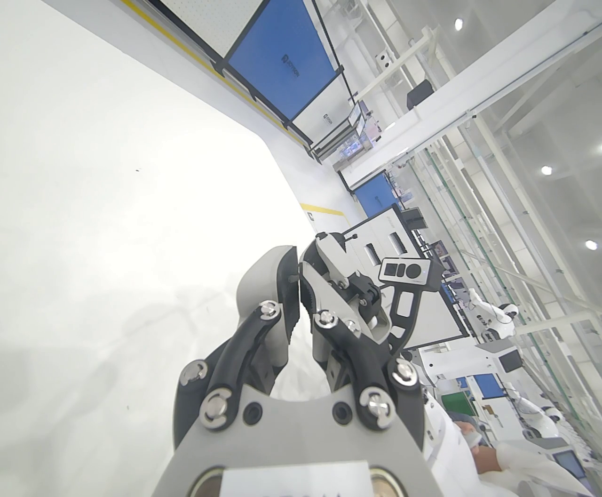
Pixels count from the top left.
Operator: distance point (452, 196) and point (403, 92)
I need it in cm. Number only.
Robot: 201.2
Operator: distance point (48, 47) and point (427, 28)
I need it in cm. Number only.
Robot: 454.7
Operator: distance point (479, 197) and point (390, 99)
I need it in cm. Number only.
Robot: 233.3
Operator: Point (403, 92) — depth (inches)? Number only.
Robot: 135.0
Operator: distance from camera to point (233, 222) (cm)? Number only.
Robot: 34.3
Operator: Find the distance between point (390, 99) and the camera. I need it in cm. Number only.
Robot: 349.7
